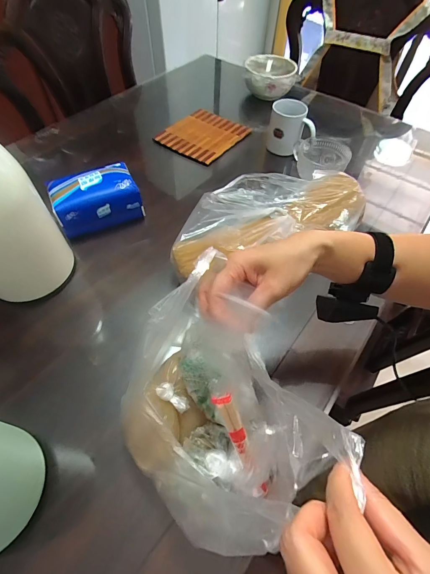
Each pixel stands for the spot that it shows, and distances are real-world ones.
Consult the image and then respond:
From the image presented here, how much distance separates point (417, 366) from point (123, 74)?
4.507 feet

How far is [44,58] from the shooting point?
0.902 metres

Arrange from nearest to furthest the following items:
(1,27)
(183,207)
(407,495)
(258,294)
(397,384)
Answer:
(258,294) → (407,495) → (397,384) → (1,27) → (183,207)

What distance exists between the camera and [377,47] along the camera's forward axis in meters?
1.026

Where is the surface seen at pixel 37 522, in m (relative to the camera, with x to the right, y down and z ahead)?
(-0.206, 0.273, 0.349)

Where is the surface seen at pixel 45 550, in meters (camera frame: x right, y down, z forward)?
(-0.191, 0.297, 0.339)

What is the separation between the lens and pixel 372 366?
34.30 inches

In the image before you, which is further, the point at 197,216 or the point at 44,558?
the point at 197,216

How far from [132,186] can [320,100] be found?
80.3 centimetres

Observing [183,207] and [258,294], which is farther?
[183,207]

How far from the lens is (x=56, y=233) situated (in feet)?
1.654

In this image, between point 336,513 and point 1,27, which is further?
point 1,27

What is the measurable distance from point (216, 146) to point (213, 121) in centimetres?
12.9

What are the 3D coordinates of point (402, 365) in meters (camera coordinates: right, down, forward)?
(0.465, 0.195, 0.746)

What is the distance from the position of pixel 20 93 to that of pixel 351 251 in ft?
3.394

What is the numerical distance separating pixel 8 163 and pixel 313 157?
1.973 ft

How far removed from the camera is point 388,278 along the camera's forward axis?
32.4 cm

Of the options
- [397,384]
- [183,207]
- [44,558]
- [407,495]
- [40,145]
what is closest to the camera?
[44,558]

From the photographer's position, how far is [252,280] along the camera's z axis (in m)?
0.301

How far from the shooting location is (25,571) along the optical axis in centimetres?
33.0

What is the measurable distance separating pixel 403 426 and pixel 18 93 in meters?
1.237

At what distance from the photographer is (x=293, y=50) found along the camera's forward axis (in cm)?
125.9

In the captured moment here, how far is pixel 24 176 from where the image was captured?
1.408ft
